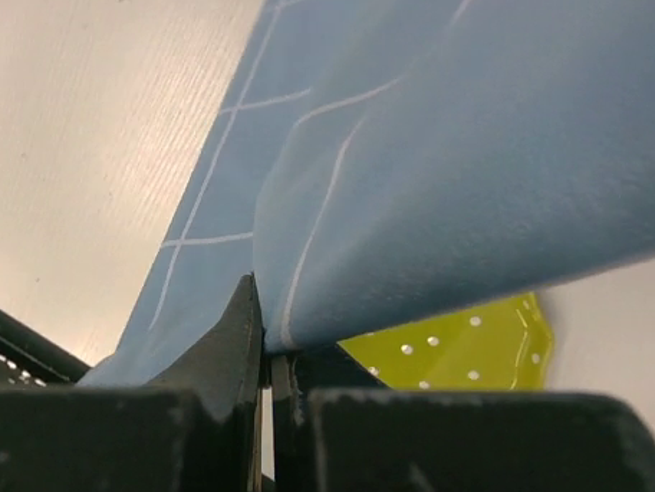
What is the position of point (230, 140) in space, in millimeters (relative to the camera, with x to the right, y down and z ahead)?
(-73, -79, 412)

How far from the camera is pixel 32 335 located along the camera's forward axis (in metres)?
0.50

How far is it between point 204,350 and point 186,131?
1.168 feet

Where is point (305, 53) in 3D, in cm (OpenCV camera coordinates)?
(-1.5, -13.0, 37.4)

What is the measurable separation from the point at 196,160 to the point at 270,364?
358 mm

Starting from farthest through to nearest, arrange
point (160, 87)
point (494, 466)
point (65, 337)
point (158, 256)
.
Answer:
point (65, 337) > point (158, 256) > point (160, 87) > point (494, 466)

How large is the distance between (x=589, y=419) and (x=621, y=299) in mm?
417

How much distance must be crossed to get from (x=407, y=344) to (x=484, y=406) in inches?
15.92

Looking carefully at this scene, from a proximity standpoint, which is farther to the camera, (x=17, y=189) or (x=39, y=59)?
(x=17, y=189)

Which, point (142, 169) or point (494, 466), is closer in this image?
point (494, 466)

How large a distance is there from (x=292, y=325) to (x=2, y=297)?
491mm

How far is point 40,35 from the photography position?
41.7 centimetres

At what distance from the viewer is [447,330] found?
1.389 ft

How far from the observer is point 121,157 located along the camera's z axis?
0.43 metres

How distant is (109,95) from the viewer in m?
0.42

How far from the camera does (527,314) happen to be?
40.5cm

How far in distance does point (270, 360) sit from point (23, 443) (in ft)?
0.20

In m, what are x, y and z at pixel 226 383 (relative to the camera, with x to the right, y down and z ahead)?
(-0.014, 0.019, 0.079)

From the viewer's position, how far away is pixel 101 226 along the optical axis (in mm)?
457

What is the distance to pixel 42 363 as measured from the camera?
0.51 m

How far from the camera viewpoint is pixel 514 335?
1.360 ft

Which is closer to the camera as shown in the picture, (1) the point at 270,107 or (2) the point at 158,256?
(1) the point at 270,107

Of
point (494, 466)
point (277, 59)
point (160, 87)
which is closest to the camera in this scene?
point (494, 466)
